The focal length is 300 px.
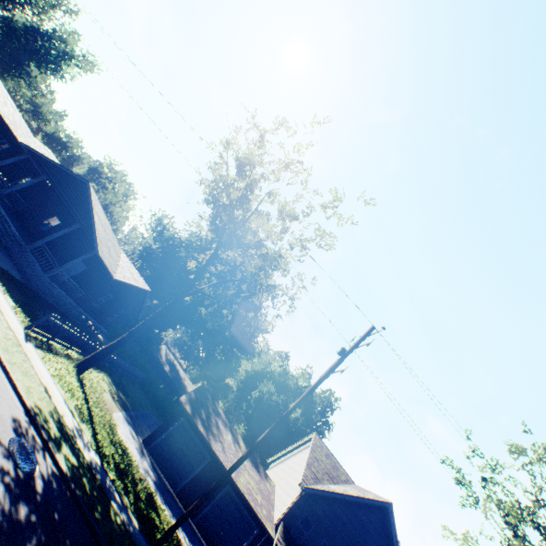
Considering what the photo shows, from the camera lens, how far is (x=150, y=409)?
34.3 meters

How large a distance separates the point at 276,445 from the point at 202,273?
151 ft

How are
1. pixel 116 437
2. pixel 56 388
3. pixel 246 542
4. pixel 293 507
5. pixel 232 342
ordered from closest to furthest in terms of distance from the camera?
pixel 56 388, pixel 116 437, pixel 246 542, pixel 293 507, pixel 232 342

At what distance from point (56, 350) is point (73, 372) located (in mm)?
1450

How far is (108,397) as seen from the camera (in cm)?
1983

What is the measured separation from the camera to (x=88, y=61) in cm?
7018

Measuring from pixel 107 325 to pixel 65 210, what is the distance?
1230 centimetres

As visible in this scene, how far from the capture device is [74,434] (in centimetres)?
1106

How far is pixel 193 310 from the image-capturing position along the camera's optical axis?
158 ft

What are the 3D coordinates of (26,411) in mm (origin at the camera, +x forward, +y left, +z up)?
(9203, 7758, -4340)

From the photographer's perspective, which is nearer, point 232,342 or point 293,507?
point 293,507

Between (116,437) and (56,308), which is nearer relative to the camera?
(116,437)

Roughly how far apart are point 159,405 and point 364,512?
28711 mm

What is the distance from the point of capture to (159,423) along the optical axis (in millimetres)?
33490

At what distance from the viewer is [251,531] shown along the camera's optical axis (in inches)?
799

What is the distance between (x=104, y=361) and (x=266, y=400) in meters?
36.7

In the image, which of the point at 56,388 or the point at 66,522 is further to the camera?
the point at 56,388

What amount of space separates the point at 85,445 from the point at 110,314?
812 inches

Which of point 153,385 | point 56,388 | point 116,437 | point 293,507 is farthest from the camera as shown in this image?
point 153,385

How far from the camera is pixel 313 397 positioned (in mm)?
60728

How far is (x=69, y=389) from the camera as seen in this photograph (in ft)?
45.1

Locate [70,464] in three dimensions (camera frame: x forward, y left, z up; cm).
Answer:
(945, 649, -610)

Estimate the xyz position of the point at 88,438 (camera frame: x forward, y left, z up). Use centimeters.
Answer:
(1201, 755, -672)
